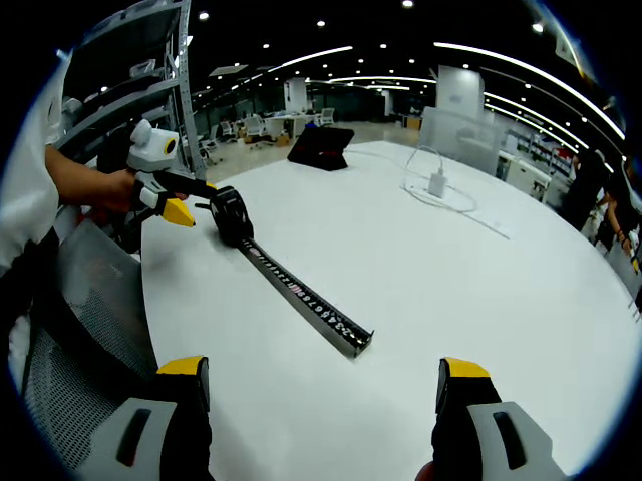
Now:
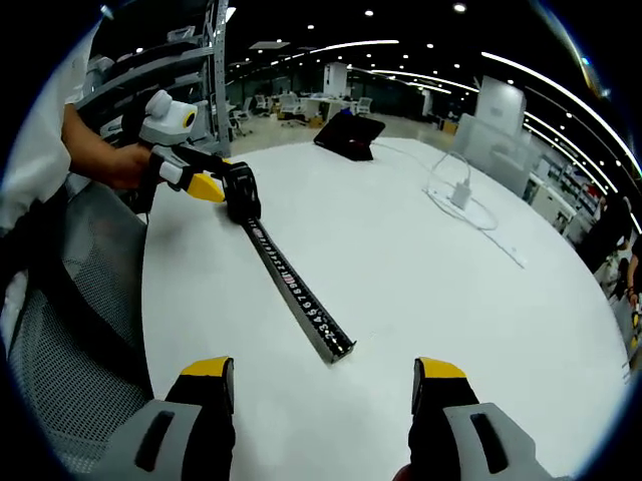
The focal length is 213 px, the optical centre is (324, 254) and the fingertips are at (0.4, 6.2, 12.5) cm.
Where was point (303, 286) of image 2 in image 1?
[310, 292]
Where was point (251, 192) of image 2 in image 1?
[241, 214]
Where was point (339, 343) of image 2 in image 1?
[358, 336]
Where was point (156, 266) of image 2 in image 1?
[157, 296]
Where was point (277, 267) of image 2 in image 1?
[281, 279]
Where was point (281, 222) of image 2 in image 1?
[275, 240]
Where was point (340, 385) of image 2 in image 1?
[366, 375]
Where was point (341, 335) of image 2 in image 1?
[357, 329]
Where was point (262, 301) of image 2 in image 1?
[268, 311]
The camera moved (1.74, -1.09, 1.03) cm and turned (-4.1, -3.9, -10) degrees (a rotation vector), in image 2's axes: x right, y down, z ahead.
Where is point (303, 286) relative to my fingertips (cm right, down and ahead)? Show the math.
Same point in image 1: (310, 292)
Lens distortion: small
With the camera's turn undone = (310, 292) rotated by (4.1, 3.9, 10) degrees = (320, 275)
Parallax in x = 320 − 303 = 17 px
Pixels from centre = 320 − 324 = -4 px
Depth = (focal length × move right − pixels from centre × move ahead) / parallax = (213 × 1.74 − (-4) × 1.03) / 17 = (370.62 − (-4.12)) / 17 = 374.74 / 17 = 22.0 cm
Right of the camera = (x − centre x) × depth / focal length = (303 − 324) × 22.0 / 213 = -2.2 cm
Down from the camera = (y − centre y) × depth / focal length = (286 − 254) × 22.0 / 213 = 3.3 cm
From the fingertips = (right, down, depth) − fingertips = (-2.2, 3.3, 22.0) − (0.4, 6.2, 12.5) = (-2.6, -2.9, 9.5) cm
Is that point where the fingertips would close? no
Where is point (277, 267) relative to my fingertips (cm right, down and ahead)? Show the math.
Same point in image 1: (281, 279)
Lens distortion: small
With the camera's turn undone = (281, 279) rotated by (4.1, 3.9, 10) degrees = (294, 257)
Parallax in x = 294 − 277 = 17 px
Pixels from centre = 294 − 324 = -30 px
Depth = (focal length × move right − pixels from centre × move ahead) / parallax = (213 × 1.74 − (-30) × 1.03) / 17 = (370.62 − (-30.9)) / 17 = 401.52 / 17 = 23.6 cm
Right of the camera = (x − centre x) × depth / focal length = (277 − 324) × 23.6 / 213 = -5.2 cm
Down from the camera = (y − centre y) × depth / focal length = (267 − 254) × 23.6 / 213 = 1.4 cm
From the fingertips = (right, down, depth) − fingertips = (-5.2, 1.4, 23.6) − (0.4, 6.2, 12.5) = (-5.6, -4.8, 11.1) cm
Is that point where the fingertips would close? no
